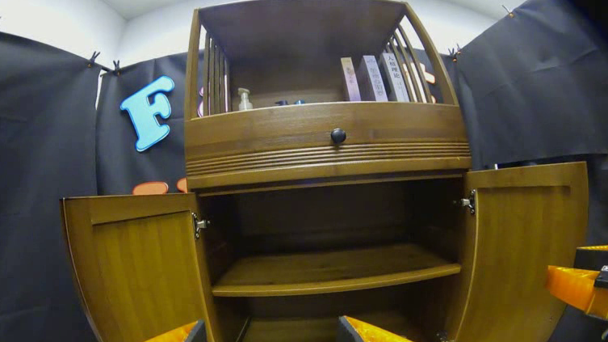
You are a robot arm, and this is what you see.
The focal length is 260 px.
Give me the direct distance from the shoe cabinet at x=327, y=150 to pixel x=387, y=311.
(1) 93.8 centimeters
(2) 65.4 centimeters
2
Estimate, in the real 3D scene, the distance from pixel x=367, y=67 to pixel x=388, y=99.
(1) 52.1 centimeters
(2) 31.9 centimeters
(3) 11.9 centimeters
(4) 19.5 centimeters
3
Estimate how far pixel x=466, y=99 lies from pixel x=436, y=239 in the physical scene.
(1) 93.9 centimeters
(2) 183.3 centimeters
1
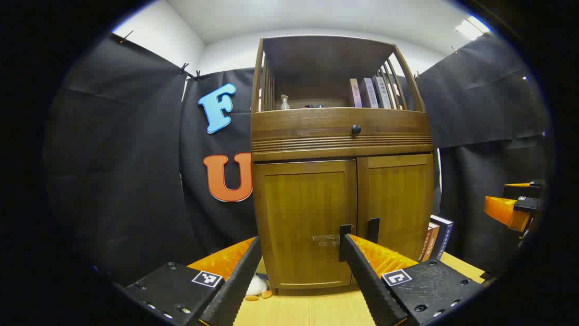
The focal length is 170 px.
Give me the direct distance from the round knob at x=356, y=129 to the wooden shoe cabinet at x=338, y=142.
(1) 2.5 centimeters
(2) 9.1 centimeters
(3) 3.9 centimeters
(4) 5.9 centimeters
4
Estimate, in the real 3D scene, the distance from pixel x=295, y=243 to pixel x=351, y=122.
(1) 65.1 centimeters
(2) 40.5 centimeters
2
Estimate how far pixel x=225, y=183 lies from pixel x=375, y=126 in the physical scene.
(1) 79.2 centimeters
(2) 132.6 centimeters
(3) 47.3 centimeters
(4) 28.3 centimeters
1
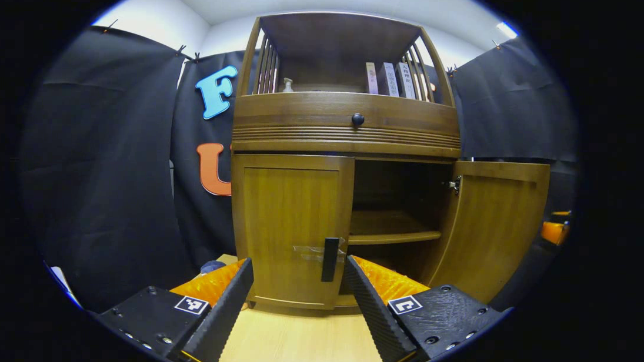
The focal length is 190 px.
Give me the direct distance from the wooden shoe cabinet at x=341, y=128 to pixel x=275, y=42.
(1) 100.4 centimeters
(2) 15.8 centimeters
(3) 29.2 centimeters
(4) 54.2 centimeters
4
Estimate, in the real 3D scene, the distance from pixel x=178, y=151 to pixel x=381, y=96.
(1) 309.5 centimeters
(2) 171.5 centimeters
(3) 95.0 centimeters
3
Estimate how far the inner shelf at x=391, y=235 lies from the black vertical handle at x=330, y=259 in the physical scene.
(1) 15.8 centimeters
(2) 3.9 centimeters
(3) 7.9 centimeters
1
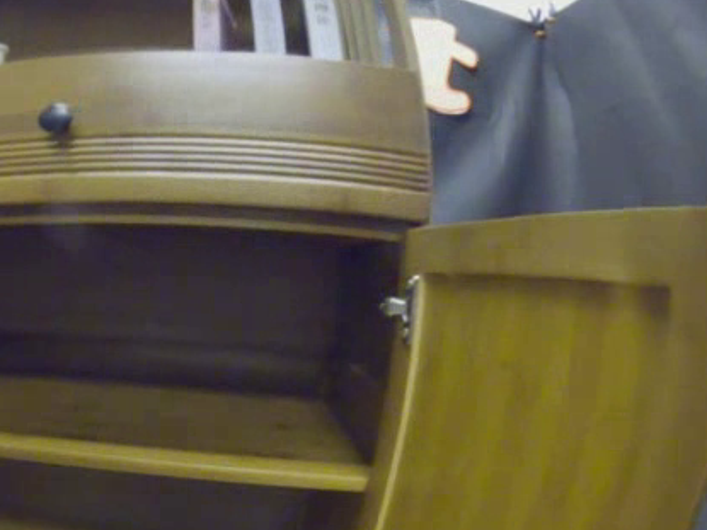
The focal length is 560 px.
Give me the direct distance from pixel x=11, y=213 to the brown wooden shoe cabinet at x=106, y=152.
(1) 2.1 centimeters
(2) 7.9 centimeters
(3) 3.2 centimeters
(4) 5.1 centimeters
2
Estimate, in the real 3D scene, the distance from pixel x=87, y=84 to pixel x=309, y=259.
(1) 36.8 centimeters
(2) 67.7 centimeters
1
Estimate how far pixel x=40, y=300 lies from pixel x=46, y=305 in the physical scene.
1.1 centimeters
